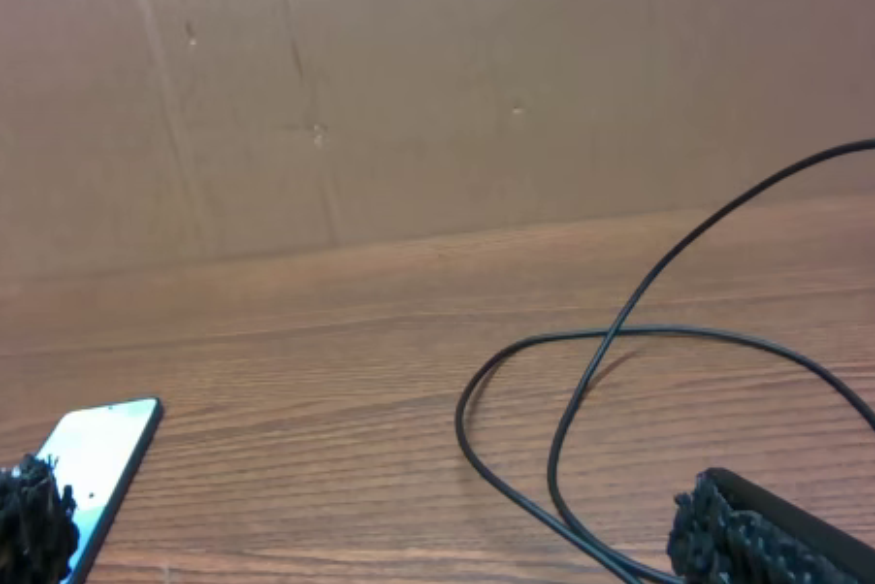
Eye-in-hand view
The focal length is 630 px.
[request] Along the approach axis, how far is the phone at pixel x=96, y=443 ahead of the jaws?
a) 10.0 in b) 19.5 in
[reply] a
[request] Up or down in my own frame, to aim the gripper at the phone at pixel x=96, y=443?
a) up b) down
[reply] b
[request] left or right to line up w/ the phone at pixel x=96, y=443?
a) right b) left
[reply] b
